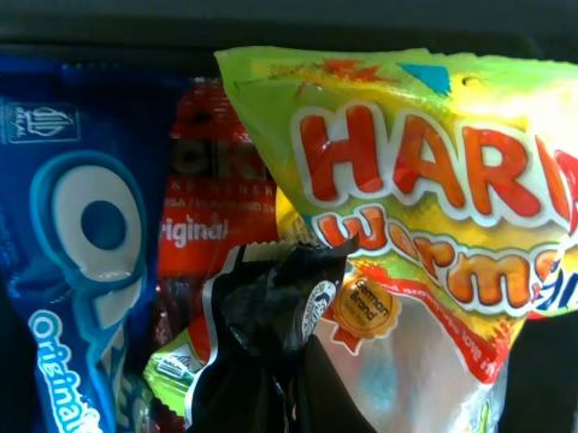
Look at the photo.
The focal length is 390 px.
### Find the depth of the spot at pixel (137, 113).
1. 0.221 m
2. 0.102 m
2

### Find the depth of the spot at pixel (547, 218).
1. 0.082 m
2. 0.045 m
1

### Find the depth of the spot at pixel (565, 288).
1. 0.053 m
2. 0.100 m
2

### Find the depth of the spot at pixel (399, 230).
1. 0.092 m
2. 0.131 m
1

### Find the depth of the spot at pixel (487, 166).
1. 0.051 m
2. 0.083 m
2

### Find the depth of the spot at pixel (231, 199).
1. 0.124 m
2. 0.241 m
1

